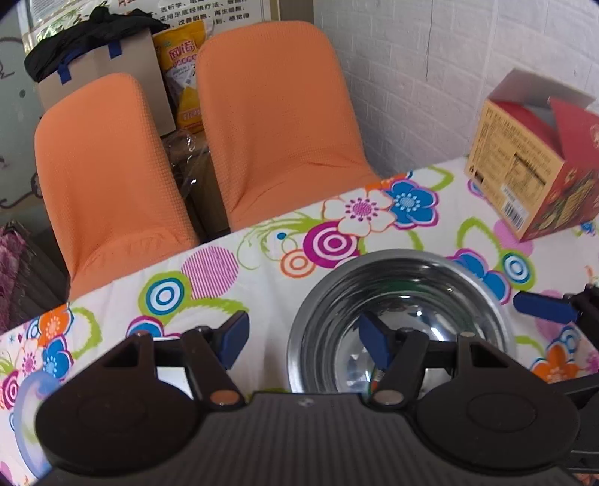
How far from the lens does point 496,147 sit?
0.778 ft

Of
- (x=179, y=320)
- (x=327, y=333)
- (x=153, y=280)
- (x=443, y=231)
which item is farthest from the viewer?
(x=443, y=231)

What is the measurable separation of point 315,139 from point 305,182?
0.377ft

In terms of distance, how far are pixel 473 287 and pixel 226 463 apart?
169 mm

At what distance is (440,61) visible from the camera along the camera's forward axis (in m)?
0.455

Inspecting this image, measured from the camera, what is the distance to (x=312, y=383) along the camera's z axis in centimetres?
13.4

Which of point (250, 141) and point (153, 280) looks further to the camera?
point (250, 141)

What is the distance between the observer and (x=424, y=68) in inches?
19.98

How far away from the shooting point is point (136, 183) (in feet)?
1.677

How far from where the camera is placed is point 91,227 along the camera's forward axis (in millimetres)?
535

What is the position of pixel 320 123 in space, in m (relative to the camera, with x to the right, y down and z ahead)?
(0.026, -0.309, 0.642)

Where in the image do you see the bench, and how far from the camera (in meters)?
(262,258), 0.244 meters

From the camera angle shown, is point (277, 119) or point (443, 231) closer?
point (443, 231)

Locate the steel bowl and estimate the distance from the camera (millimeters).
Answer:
(431, 295), 172 millimeters

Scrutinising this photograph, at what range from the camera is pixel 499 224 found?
0.255m

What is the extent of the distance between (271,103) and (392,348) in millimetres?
617

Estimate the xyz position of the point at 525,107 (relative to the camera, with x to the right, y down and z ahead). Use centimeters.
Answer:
(23.7, -15.5, 20.6)

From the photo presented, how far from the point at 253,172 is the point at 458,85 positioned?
0.510 m

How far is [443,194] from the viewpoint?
11.26 inches
